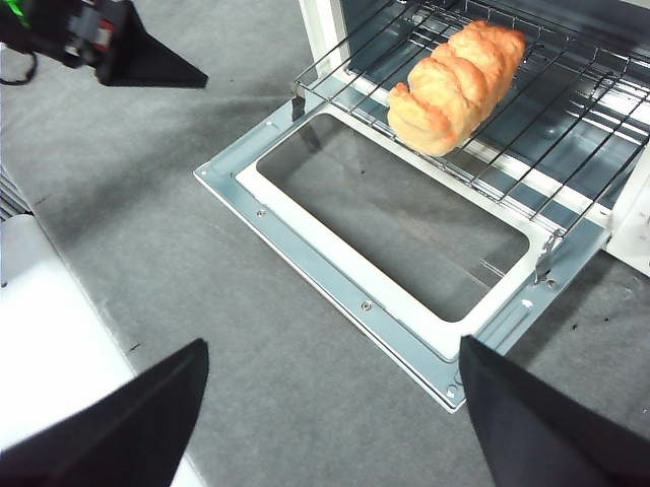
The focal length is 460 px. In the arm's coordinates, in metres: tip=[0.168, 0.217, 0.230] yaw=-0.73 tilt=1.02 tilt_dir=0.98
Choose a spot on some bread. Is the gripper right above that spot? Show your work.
Bread: at (457, 85)
Spot straight below the gripper: (405, 484)
Gap right in the image: about 0.062 m
Gap up in the image: about 0.206 m
Image right, in the arm's axes = (cos(yaw), sin(yaw)) = (cos(-0.73), sin(-0.73)) = (0.745, -0.667)
Image up, in the arm's axes = (-sin(yaw), cos(yaw)) = (0.667, 0.745)
Move = gap right * image right + gap up * image up = 0.062 * (0.745, -0.667) + 0.206 * (0.667, 0.745) = (0.184, 0.112) m
Target = tip + move = (0.168, 0.217) + (0.184, 0.112) = (0.352, 0.329) m
Length of the move = sqrt(0.184^2 + 0.112^2) = 0.215 m
Lined up (within 0.02 m)? 0.215 >= 0.02, so no
